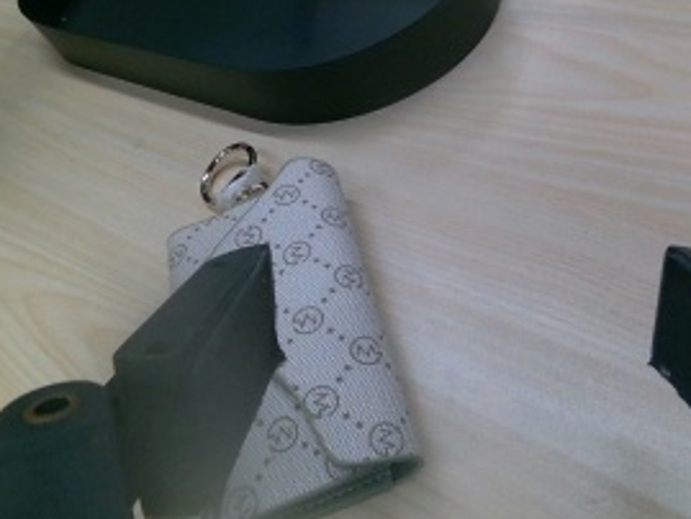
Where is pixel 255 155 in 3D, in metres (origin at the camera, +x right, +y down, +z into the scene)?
(-0.035, -0.042, 0.227)

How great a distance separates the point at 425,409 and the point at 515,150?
97 millimetres

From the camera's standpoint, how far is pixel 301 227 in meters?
0.175

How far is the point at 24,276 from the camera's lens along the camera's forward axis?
0.810ft

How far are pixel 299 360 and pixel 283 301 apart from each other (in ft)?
0.065

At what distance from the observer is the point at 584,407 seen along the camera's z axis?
14.2 cm

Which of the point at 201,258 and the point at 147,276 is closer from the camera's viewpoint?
the point at 201,258

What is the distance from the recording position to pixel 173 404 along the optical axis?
2.70 inches

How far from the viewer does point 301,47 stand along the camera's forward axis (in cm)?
26.8

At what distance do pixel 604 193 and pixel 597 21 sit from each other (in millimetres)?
89

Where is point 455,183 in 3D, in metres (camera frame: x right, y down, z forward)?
(0.040, -0.027, 0.195)

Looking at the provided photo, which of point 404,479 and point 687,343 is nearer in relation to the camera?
point 687,343

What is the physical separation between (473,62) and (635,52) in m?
0.063

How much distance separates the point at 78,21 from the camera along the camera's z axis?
36.6 centimetres

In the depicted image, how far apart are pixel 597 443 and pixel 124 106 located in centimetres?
26.4

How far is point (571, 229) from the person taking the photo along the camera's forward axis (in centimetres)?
17.0

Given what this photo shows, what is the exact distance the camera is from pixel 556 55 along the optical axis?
0.696 feet

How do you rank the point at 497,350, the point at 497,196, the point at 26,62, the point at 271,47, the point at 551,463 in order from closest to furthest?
the point at 551,463
the point at 497,350
the point at 497,196
the point at 271,47
the point at 26,62

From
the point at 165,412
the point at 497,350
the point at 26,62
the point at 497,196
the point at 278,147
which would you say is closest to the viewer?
the point at 165,412

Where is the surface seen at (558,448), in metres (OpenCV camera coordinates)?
(0.055, 0.049, 0.139)

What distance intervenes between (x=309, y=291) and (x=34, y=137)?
21.9 centimetres

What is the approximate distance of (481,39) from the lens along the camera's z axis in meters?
0.231

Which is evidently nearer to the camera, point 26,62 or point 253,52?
point 253,52
